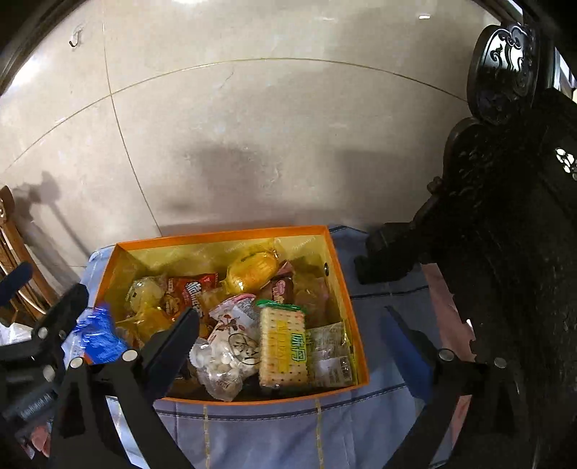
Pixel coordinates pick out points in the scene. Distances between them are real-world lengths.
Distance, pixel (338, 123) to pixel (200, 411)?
18.2 inches
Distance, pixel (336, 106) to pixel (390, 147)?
4.9 inches
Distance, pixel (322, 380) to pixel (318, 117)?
14.2 inches
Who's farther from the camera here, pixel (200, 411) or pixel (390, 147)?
Pixel (390, 147)
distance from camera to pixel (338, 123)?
12.0 inches
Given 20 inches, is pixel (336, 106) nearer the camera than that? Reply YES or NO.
YES
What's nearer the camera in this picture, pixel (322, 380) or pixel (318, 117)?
Pixel (322, 380)
